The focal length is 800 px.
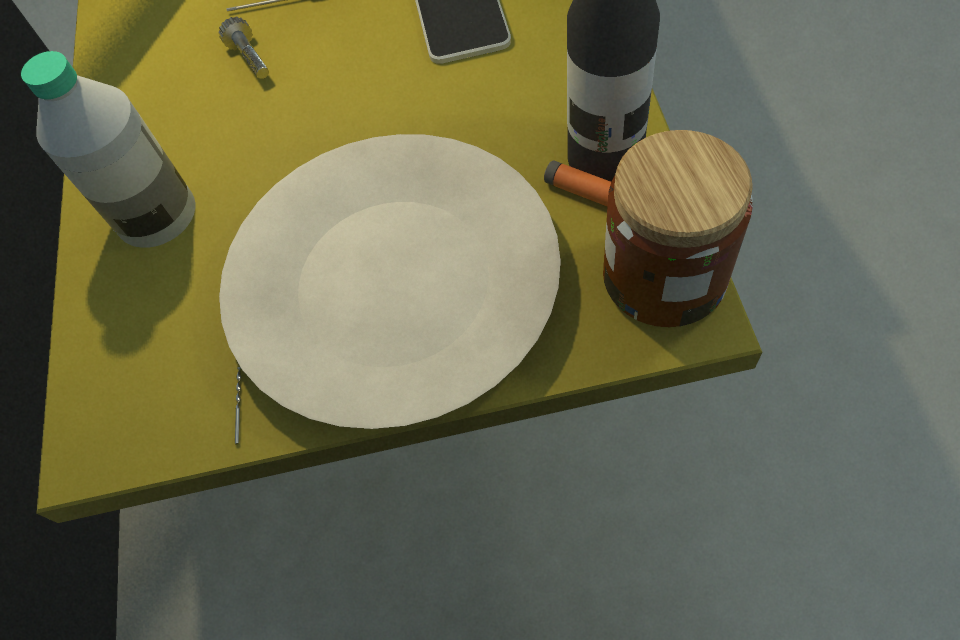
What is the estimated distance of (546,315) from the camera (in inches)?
21.67

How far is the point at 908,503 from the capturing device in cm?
109.1

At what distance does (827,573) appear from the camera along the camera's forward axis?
41.70 inches

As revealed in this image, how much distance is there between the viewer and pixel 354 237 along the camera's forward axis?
0.621 m

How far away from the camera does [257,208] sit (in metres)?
0.621

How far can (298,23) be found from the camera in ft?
2.465

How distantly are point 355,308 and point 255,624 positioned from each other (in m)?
0.701

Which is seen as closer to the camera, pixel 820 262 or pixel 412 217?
pixel 412 217

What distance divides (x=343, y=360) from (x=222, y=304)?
0.099m

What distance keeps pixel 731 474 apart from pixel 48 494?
34.77 inches

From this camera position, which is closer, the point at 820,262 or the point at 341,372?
the point at 341,372

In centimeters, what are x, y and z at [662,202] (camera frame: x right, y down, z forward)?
(10.9, -7.0, 47.6)

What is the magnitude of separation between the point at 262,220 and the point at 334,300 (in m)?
0.090

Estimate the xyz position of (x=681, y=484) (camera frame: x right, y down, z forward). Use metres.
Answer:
(0.286, 0.234, 1.135)

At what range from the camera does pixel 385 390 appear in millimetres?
548

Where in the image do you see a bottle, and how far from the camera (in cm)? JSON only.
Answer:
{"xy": [108, 153], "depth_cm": 55.3}

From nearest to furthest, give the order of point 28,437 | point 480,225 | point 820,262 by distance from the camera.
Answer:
point 480,225 < point 28,437 < point 820,262

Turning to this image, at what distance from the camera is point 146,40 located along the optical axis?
761 millimetres
